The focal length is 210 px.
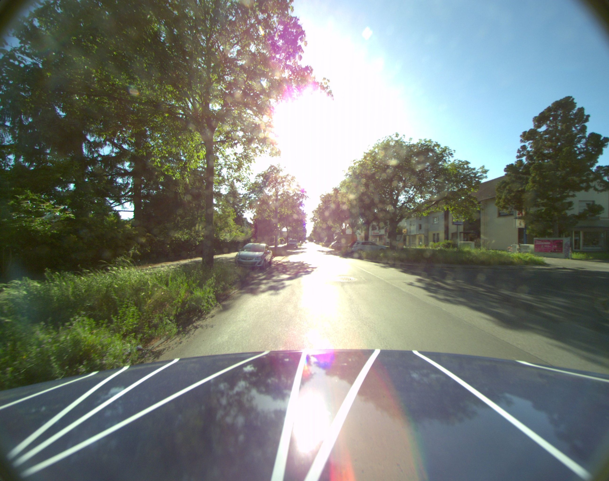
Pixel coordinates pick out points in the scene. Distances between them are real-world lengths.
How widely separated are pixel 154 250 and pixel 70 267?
4843 mm

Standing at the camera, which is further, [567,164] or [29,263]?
[567,164]

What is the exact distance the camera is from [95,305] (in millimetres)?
3686

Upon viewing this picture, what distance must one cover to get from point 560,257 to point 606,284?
12.2 metres

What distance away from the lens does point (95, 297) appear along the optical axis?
368 centimetres

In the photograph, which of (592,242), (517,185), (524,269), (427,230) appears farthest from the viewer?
(427,230)

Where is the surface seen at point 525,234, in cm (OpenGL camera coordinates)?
(2059, 78, -2007)

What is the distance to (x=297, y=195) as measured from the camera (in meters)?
26.7

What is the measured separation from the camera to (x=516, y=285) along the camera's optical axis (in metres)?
7.64

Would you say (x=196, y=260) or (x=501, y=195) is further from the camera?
(x=501, y=195)

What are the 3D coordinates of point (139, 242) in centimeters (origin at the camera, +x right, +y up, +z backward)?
(-879, 3, -1134)

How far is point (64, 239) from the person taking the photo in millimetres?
7923

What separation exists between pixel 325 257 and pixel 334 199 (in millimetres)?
15327

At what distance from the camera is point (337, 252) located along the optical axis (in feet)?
100

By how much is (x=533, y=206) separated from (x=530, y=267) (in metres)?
8.86

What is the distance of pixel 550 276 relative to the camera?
9634mm

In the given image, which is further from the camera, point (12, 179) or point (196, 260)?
point (196, 260)

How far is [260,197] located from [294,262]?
976 cm

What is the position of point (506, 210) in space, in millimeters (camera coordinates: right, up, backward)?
(19864, 3170, -21115)

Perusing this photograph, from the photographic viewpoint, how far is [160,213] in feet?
61.0

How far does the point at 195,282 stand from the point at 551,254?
2554cm

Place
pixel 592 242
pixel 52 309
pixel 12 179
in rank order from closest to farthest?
pixel 52 309 → pixel 12 179 → pixel 592 242

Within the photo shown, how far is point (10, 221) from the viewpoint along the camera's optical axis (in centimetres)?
617
